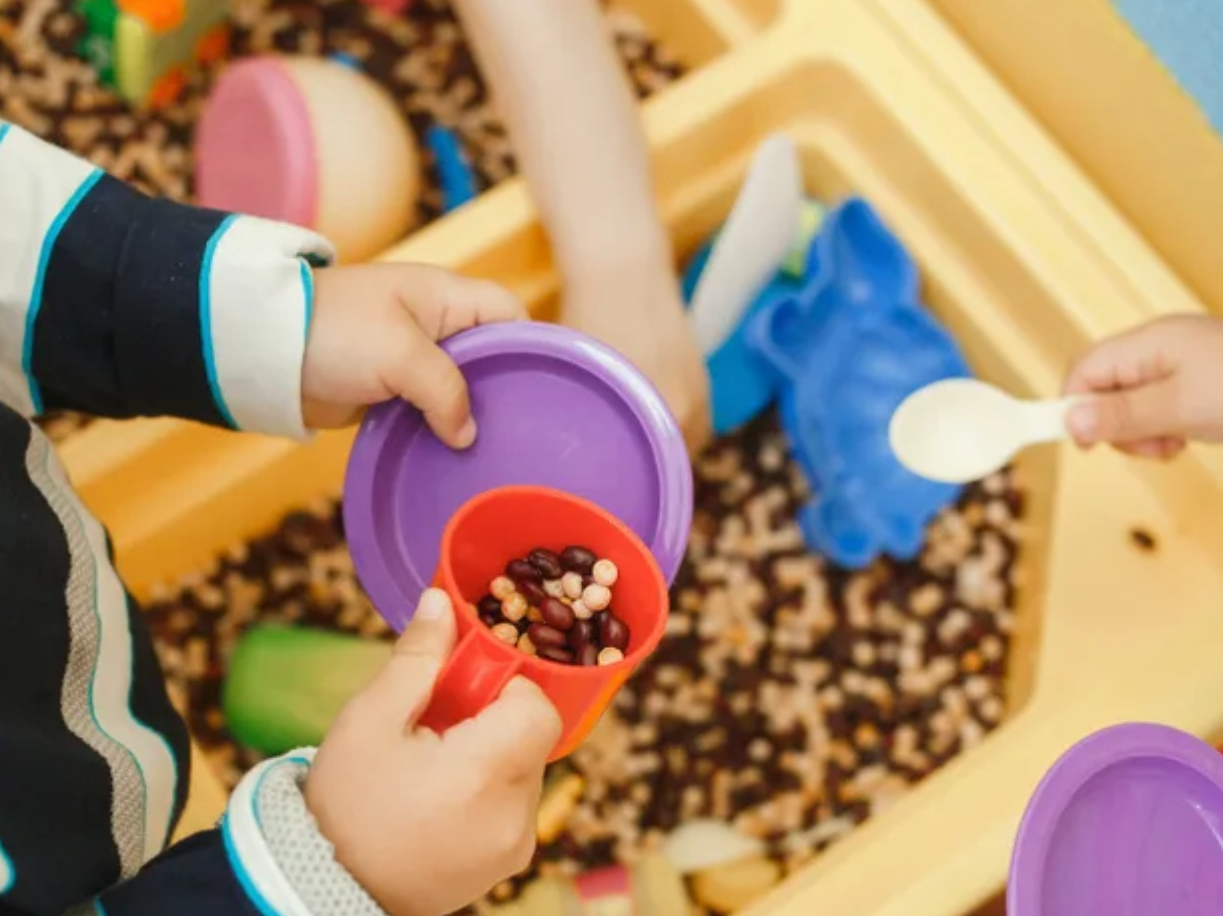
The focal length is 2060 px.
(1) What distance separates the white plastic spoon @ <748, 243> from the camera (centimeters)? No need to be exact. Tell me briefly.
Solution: The white plastic spoon @ <748, 243> sits about 68 cm away.
